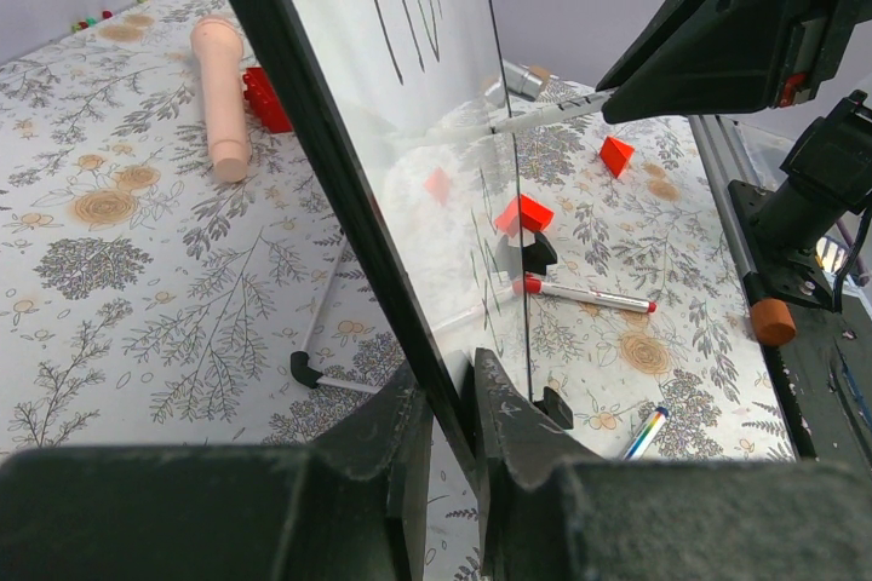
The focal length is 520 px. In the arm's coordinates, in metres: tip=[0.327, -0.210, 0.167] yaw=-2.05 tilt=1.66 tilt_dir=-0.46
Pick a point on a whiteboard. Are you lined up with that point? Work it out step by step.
Whiteboard: at (405, 51)
Where the gripper would land if it went straight down: (451, 361)
Error right in the picture ≈ -0.024 m
Error up in the picture ≈ 0.020 m
Picture right, in the arm's axes = (cos(yaw), sin(yaw)) = (cos(-2.05), sin(-2.05)) = (-0.461, -0.887)
Picture up, in the arm's axes = (-sin(yaw), cos(yaw)) = (0.887, -0.461)
Move = error right × picture right + error up × picture up = -0.024 × (-0.461, -0.887) + 0.020 × (0.887, -0.461) = (0.029, 0.012) m
New position = tip + move = (0.327, -0.210) + (0.029, 0.012) = (0.356, -0.198) m
Length of the move = √(0.029² + 0.012²) = 0.031 m
Lined up (within 0.02 m)? 0.031 ≥ 0.02, so no
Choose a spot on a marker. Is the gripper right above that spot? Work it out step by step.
Marker: at (650, 429)
Where the gripper would land if it went straight down: (451, 361)
Error right in the picture ≈ 0.161 m
Error up in the picture ≈ 0.088 m (measured parallel to the ground, though from here the point appears below the landing spot)
Picture right, in the arm's axes = (cos(yaw), sin(yaw)) = (cos(-2.05), sin(-2.05)) = (-0.461, -0.887)
Picture up, in the arm's axes = (-sin(yaw), cos(yaw)) = (0.887, -0.461)
Move = error right × picture right + error up × picture up = 0.161 × (-0.461, -0.887) + 0.088 × (0.887, -0.461) = (0.004, -0.183) m
New position = tip + move = (0.327, -0.210) + (0.004, -0.183) = (0.331, -0.393) m
Length of the move = √(0.004² + (-0.183)²) = 0.183 m
Lined up (within 0.02 m)? 0.183 ≥ 0.02, so no
